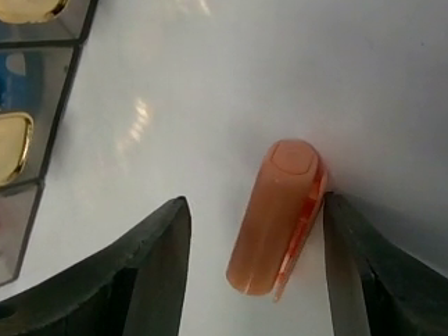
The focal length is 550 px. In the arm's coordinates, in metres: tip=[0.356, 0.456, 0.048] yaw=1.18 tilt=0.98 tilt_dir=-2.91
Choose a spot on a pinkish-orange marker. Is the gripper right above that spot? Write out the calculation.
Pinkish-orange marker: pixel (290, 185)
Where the gripper would land: (256, 208)
Error right in the image ≈ 0.012 m
Error up in the image ≈ 0.008 m
Image right, in the arm's axes = (cos(yaw), sin(yaw)) = (cos(1.18), sin(1.18)) = (0.381, 0.925)
Image up, in the arm's axes = (-sin(yaw), cos(yaw)) = (-0.925, 0.381)
Move = error right × image right + error up × image up = 0.012 × (0.381, 0.925) + 0.008 × (-0.925, 0.381) = (-0.003, 0.014) m
Target = tip + move = (0.356, 0.456) + (-0.003, 0.014) = (0.353, 0.470) m
Length of the move = √((-0.003)² + 0.014²) = 0.014 m
Lined up (within 0.02 m)? 0.014 < 0.02, so yes
